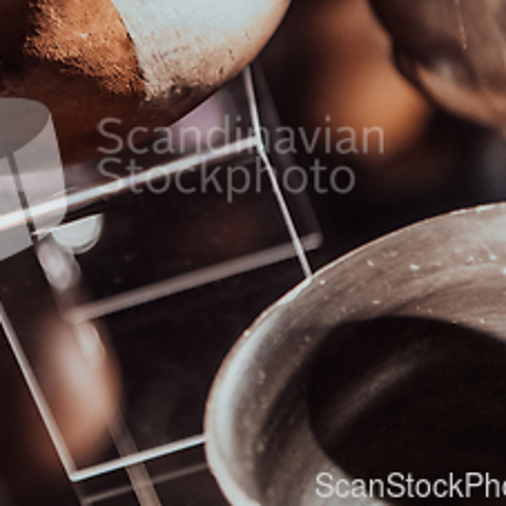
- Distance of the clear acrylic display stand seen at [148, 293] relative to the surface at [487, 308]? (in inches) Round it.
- Estimated: 5 in.
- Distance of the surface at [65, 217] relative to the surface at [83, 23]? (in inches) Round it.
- Estimated: 4 in.
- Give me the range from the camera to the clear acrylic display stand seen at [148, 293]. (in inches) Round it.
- 20 in from the camera.
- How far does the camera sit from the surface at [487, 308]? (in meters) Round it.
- 0.40 m, roughly.
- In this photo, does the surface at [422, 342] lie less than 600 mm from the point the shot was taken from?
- Yes.
